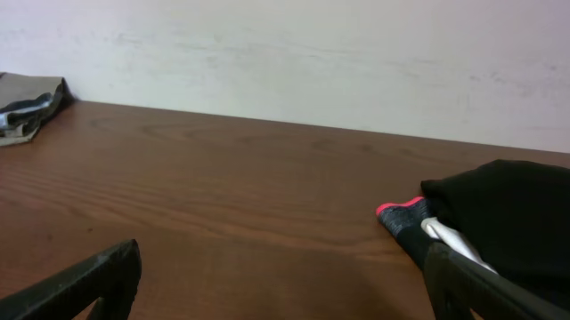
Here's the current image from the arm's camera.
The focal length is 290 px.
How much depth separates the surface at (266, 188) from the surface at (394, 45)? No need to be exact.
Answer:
4 in
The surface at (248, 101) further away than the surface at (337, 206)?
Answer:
Yes
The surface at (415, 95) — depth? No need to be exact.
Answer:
22 in
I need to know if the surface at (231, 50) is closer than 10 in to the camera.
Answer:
No
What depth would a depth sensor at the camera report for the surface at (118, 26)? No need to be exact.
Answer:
22 in
